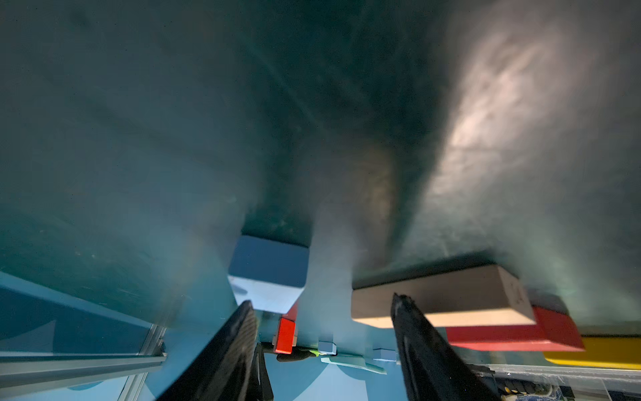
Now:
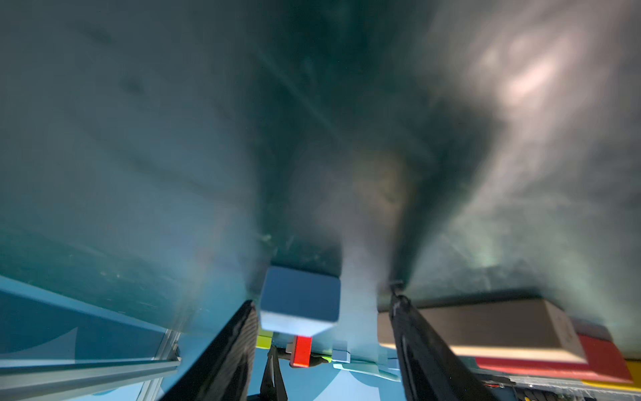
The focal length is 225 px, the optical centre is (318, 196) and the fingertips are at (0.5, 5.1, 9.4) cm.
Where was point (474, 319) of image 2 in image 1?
[436, 288]
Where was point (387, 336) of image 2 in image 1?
[361, 311]
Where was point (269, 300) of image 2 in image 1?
[237, 267]
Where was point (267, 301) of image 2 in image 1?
[235, 268]
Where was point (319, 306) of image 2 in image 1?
[286, 274]
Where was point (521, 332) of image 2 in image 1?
[476, 297]
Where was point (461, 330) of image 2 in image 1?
[425, 299]
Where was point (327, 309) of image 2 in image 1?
[294, 276]
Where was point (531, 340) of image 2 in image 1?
[484, 303]
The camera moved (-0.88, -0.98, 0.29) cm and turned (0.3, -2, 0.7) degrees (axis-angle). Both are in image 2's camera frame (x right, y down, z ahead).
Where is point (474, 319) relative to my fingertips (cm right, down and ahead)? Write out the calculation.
Same point in image 1: (436, 288)
Lens distortion: small
Without the rotation = (436, 288) rotated by (-0.3, 2, -0.7) degrees = (448, 290)
Parallax in y = 290 - 319 = -29 px
Pixels from centre = 290 - 196 = 94 px
Depth = (focal length · move down - pixels from centre · move ahead) / parallax = (225 · (-0.98) - 94 · 0.29) / (-29) = (-220.5 - 27.26) / (-29) = -247.76 / (-29) = 8.5 cm
Right of the camera ≈ 6.0 cm
Down from the camera ≈ 4.4 cm
From the fingertips = (right, down, depth) - fingertips = (6.0, 4.4, 8.5) - (0.5, 5.1, 9.4) = (5.5, -0.7, -0.9) cm
Between the fingers? no
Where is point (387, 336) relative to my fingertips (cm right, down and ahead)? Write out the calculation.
Same point in image 1: (361, 311)
Lens distortion: small
Without the rotation = (361, 311) rotated by (-0.3, 2, -0.7) degrees = (371, 313)
Parallax in y = 313 - 336 = -23 px
Pixels from centre = 313 - 196 = 117 px
Depth = (focal length · move down - pixels from centre · move ahead) / parallax = (225 · (-0.98) - 117 · 0.29) / (-23) = (-220.5 - 33.93) / (-23) = -254.43 / (-23) = 11.1 cm
Right of the camera ≈ 3.4 cm
Down from the camera ≈ 6.5 cm
From the fingertips = (right, down, depth) - fingertips = (3.4, 6.5, 11.1) - (0.5, 5.1, 9.4) = (2.9, 1.4, 1.7) cm
Between the fingers? no
